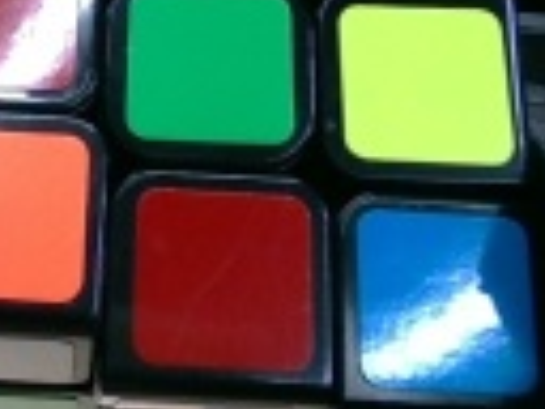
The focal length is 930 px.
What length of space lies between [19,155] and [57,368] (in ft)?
0.07

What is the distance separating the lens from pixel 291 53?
0.09 m

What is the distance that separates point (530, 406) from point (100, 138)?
45 mm

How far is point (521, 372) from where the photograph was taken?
8.8cm

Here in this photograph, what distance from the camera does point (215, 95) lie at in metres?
0.09

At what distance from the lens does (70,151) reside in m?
0.09

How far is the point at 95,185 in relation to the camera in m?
0.08

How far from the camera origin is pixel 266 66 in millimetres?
90

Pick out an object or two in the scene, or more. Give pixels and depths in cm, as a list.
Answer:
- cube (210, 104): 8.8 cm

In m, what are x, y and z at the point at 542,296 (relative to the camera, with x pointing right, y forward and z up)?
(0.024, 0.090, -0.008)

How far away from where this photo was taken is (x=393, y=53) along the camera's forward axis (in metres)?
0.09

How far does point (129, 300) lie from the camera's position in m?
0.08

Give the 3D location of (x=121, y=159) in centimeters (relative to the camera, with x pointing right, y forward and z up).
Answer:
(-1.5, 8.8, 0.4)
